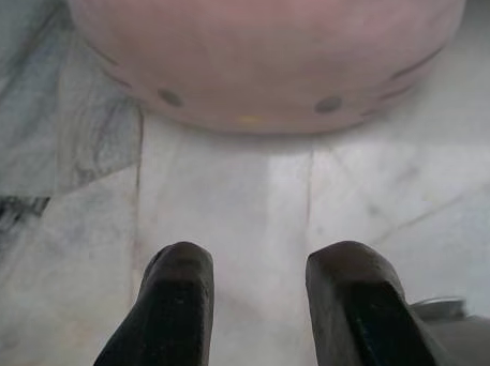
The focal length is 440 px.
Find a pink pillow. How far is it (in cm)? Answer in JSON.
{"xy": [263, 56], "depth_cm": 42.0}
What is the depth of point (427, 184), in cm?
61.8
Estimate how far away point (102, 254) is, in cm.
69.6
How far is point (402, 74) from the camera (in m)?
0.475
